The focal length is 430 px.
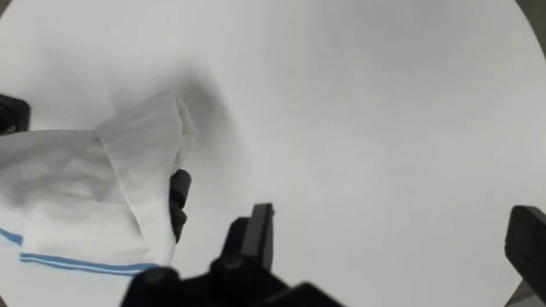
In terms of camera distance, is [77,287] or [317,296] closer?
[317,296]

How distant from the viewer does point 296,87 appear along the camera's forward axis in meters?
0.600

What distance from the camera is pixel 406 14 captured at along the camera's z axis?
568 mm

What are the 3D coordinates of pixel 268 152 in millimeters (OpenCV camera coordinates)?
(-6, -1, 630)

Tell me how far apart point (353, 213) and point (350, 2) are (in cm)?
30.9

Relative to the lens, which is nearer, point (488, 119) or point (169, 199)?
point (169, 199)

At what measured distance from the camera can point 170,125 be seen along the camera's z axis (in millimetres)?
447

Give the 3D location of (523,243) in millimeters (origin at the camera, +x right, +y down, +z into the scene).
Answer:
(88, 32, 143)

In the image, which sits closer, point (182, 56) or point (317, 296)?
point (317, 296)

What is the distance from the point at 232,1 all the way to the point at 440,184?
0.402 m

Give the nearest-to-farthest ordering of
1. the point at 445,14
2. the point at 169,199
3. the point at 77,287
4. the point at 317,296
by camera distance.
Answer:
1. the point at 317,296
2. the point at 169,199
3. the point at 445,14
4. the point at 77,287

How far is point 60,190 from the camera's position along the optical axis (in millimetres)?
379

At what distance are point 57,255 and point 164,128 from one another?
148 mm

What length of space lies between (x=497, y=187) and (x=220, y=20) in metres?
0.482

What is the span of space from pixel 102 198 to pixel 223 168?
27.4 cm

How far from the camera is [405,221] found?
2.194ft

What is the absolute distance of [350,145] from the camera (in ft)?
2.053

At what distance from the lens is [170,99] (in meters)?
0.486

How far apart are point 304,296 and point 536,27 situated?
4.879ft

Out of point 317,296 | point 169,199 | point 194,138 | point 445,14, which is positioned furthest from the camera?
point 445,14

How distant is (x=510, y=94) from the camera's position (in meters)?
0.600

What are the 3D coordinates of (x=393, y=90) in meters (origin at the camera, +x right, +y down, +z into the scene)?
(0.170, -0.089, 0.600)

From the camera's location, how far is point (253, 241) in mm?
128
